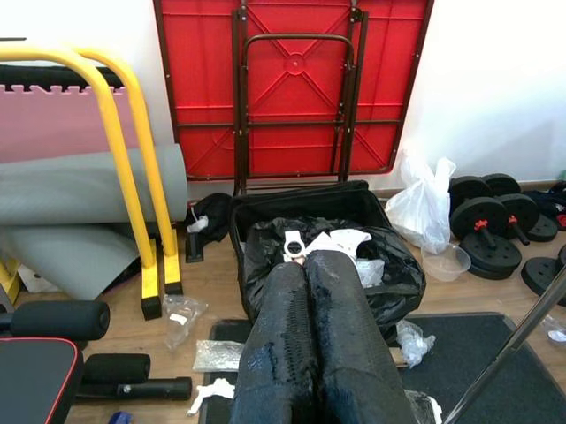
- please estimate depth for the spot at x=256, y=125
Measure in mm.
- 1209 millimetres.
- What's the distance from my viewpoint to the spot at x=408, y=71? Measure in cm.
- 119.5 centimetres.
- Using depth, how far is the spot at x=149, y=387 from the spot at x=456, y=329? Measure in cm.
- 86.0 centimetres.
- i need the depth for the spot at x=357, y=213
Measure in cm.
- 115.5 centimetres.
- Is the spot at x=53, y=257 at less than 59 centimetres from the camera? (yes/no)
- No.
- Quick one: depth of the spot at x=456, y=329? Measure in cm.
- 105.4 centimetres.
